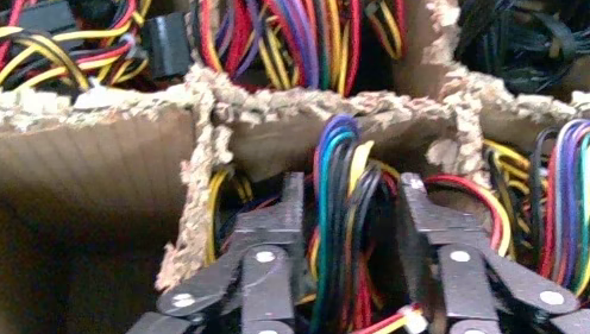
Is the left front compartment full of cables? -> No, it looks empty.
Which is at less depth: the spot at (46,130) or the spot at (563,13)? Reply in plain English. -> The spot at (46,130) is in front.
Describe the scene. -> A black two-fingered gripper reaches down into a divided cardboard box, with its fingers on either side of a bundle of multicoloured wires. Other compartments around it hold more cables, many of them red, yellow and black. The compartment on the left looks empty, and the tops of the dividers are rough and torn.
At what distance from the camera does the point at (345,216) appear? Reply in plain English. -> About 150 mm.
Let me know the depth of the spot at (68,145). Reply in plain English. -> Its depth is about 178 mm.
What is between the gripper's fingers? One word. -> Cables
